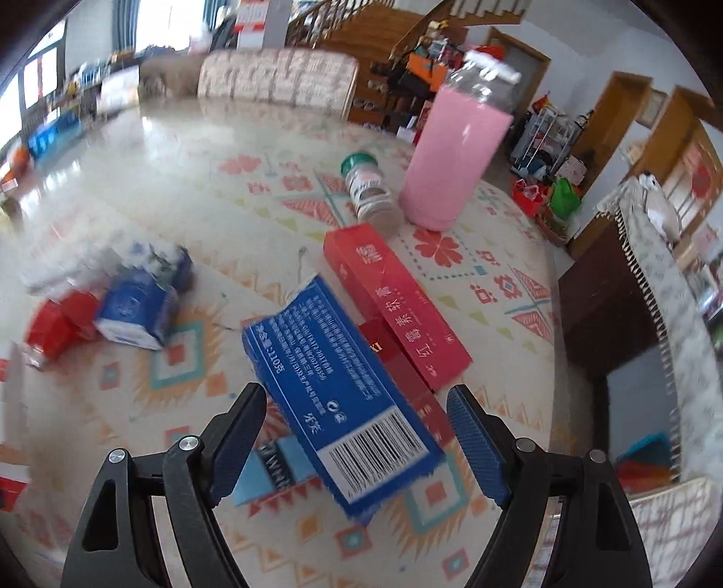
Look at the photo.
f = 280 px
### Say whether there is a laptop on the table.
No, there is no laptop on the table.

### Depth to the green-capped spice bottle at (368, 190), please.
Approximately 22.4 centimeters

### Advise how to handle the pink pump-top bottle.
Keep upright and avoid pressing the pump

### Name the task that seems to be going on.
Picking up or placing a box

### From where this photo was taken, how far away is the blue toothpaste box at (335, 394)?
Approximately 9.5 centimeters

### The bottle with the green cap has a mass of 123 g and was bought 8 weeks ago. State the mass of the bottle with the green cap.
The bottle with the green cap has a mass of 123 g.

